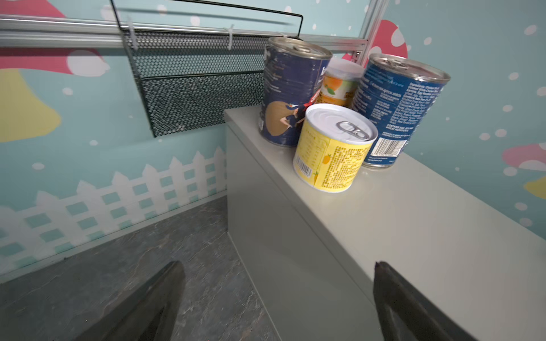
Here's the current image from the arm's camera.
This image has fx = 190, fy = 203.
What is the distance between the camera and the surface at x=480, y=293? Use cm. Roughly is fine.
15 cm
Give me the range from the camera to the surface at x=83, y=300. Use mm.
383 mm
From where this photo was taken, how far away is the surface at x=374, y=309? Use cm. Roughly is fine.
15 cm
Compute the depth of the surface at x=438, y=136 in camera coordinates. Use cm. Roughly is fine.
56 cm
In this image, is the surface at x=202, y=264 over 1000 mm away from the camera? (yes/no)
No
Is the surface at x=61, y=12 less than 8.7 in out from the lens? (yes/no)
No
